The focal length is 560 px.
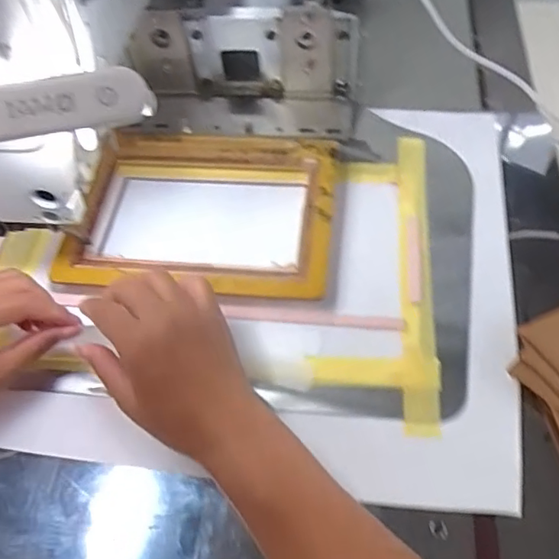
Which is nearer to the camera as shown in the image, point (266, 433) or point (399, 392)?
point (266, 433)

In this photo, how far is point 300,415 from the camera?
40.1cm

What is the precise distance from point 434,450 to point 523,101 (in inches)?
15.44

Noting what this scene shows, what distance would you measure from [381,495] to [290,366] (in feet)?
0.365

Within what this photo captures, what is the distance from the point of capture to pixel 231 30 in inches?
20.25

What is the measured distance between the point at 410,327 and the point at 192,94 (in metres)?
0.320

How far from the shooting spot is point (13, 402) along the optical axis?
1.385ft

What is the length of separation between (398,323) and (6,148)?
11.77 inches

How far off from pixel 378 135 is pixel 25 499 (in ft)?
1.524

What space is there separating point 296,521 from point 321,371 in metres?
0.129

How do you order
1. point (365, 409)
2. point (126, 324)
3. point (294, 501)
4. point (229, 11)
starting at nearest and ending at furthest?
point (294, 501)
point (126, 324)
point (365, 409)
point (229, 11)

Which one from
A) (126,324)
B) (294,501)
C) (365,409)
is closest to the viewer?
(294,501)

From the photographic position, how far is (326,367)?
1.388 feet

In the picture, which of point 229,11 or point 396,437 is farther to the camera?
point 229,11

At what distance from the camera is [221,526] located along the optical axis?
1.204 feet

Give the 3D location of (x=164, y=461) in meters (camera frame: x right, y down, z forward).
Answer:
(-0.080, 0.126, 0.391)

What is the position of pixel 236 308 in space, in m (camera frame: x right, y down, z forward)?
(-0.035, 0.023, 0.452)

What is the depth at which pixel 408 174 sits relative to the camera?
53.0 centimetres

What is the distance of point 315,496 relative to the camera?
323 mm

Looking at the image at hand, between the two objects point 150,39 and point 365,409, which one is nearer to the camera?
point 365,409

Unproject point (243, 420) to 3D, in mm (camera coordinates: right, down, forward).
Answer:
(-22, 85, 339)

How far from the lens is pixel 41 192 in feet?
1.275

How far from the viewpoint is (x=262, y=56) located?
0.534 meters
